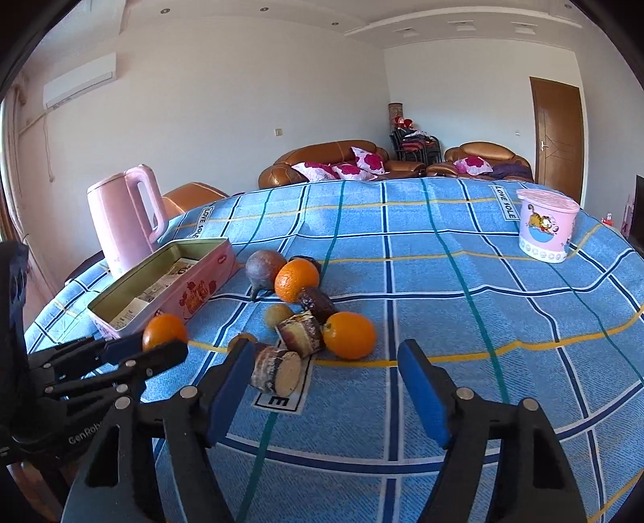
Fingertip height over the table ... 48 mm
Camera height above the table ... 147 mm
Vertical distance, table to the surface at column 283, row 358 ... 30 mm
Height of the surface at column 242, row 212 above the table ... 31 mm
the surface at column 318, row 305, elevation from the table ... 22 mm
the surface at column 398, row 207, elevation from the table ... 18 mm
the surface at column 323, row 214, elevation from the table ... 15 mm
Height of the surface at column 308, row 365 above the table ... 0 mm
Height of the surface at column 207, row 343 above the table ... 0 mm
